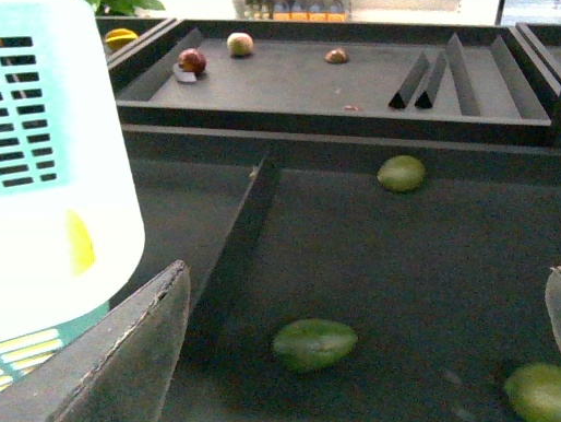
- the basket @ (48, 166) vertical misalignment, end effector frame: 11.8 cm down.
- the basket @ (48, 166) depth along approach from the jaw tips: 27.6 cm.
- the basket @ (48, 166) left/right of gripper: Left.
